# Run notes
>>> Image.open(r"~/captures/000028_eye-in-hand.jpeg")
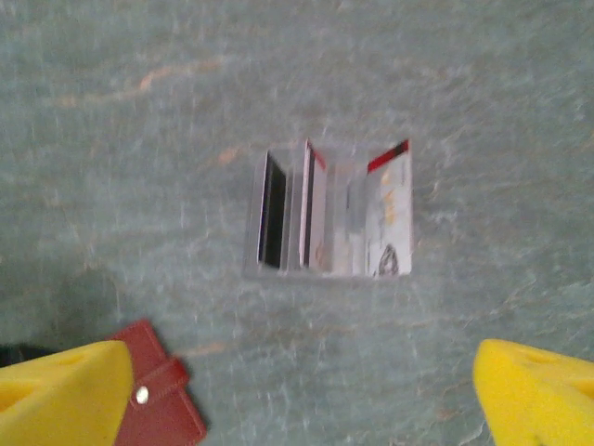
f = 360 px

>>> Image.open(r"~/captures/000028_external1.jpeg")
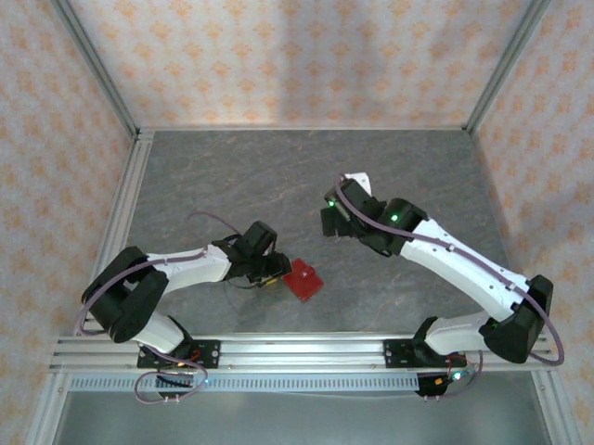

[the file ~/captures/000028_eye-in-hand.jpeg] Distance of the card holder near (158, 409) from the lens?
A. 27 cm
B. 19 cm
A.
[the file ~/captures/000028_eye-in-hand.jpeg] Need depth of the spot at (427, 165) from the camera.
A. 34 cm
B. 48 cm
A.
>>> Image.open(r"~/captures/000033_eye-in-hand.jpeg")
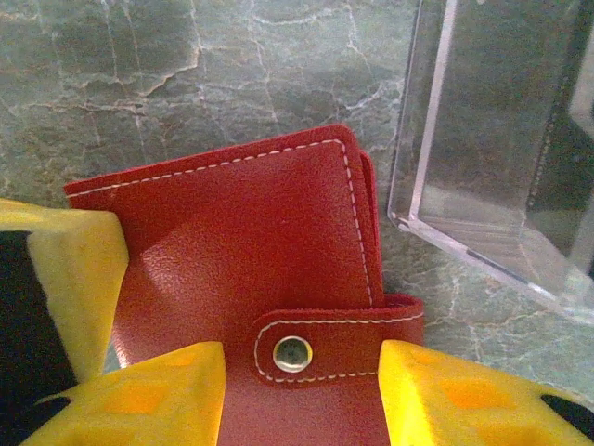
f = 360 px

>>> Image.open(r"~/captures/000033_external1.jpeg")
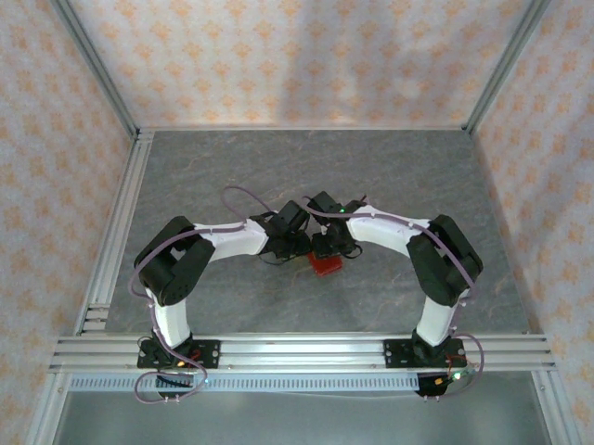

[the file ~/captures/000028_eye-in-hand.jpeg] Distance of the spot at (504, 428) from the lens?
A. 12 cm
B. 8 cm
B.
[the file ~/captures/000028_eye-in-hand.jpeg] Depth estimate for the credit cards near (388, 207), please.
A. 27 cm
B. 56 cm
A.
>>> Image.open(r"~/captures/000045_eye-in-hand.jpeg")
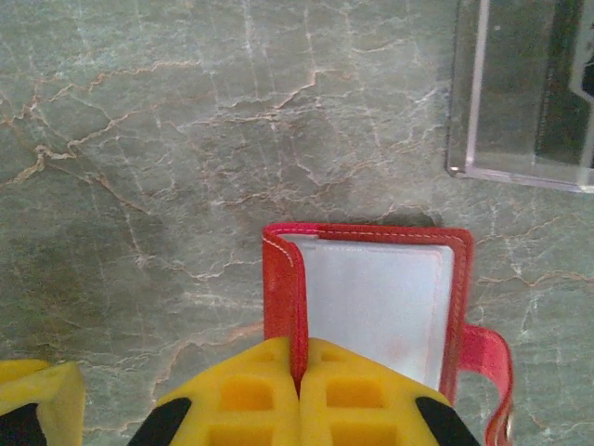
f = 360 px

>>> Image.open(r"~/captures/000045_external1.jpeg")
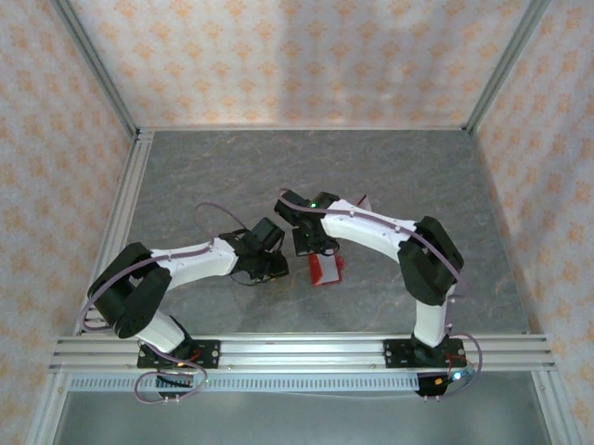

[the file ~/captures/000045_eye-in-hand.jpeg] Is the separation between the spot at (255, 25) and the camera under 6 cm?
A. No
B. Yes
A.
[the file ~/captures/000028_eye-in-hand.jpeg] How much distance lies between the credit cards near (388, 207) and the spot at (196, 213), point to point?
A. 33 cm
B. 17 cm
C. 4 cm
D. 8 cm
B.
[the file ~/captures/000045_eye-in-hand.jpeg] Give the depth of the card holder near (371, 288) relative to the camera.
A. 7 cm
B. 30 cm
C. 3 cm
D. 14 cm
D.
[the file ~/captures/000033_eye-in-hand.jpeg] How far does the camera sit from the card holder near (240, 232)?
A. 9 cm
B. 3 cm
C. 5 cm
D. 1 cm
A.
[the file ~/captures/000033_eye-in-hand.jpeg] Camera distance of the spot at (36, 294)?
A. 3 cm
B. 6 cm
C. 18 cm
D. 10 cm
B.
